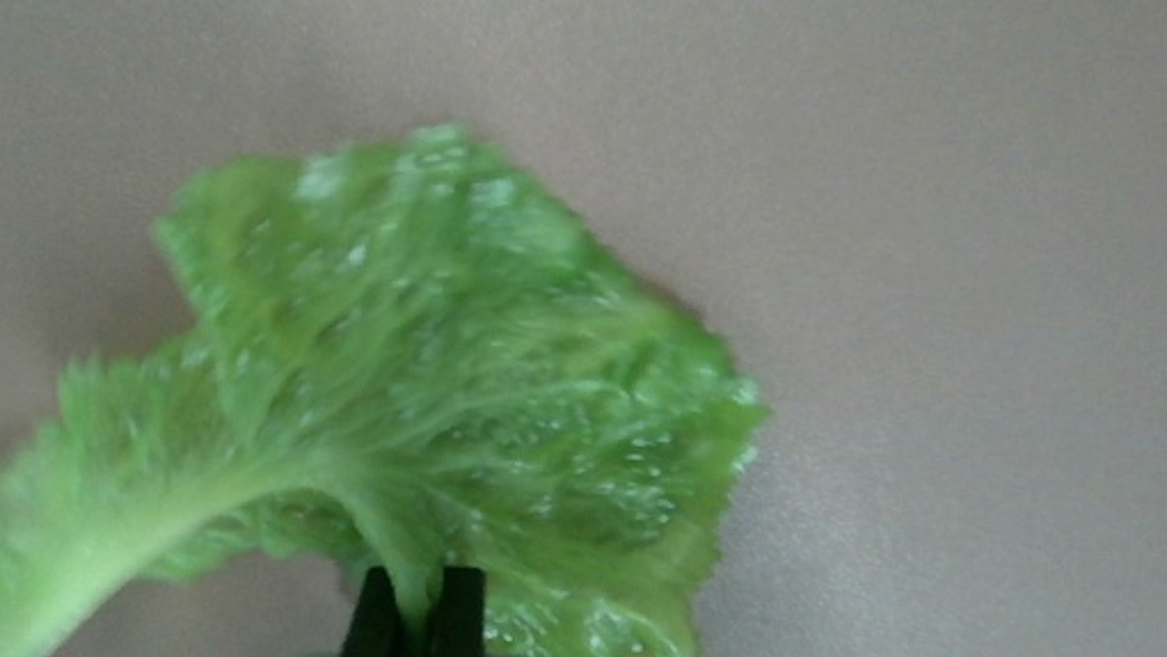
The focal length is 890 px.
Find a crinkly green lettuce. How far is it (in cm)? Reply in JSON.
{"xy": [403, 424], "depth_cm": 14.3}
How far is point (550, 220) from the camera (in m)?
0.152
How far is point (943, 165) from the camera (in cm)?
16.5
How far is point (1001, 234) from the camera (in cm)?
16.8
